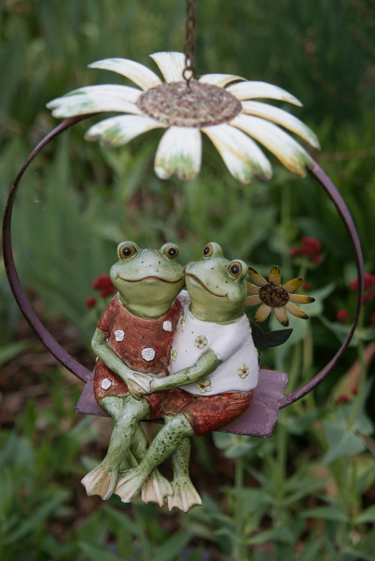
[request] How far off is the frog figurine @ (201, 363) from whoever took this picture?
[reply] 52.3 cm
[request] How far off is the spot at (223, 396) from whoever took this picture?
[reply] 53.5 cm
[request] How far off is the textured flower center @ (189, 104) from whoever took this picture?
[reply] 49.7 cm
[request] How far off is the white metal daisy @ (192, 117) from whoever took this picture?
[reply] 49.0 cm
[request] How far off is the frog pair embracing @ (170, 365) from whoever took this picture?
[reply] 54.9 cm
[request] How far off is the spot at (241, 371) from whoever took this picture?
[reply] 53.6 cm
